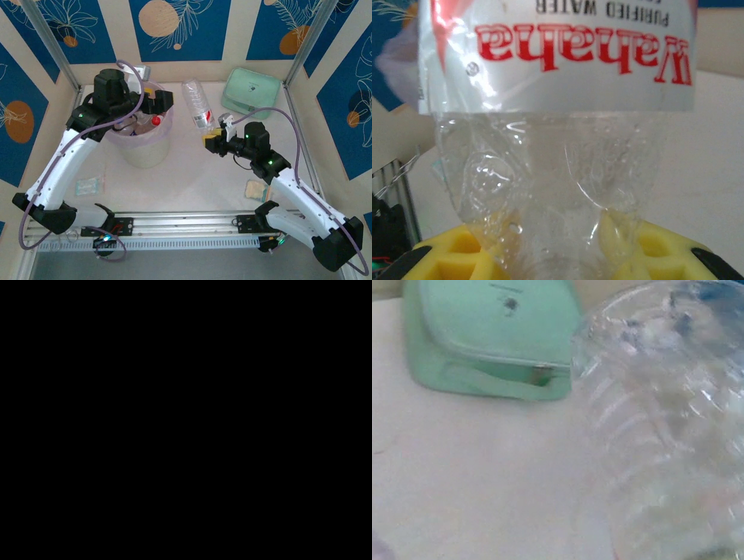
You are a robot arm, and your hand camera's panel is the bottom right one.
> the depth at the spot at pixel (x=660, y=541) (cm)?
It's about 19.0 cm away.
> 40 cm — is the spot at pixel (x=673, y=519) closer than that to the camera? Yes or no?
yes
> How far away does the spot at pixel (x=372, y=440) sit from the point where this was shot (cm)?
The camera is 54.0 cm from the spot at pixel (x=372, y=440).
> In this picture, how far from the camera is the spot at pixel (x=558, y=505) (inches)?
Roughly 24.3 in from the viewpoint.
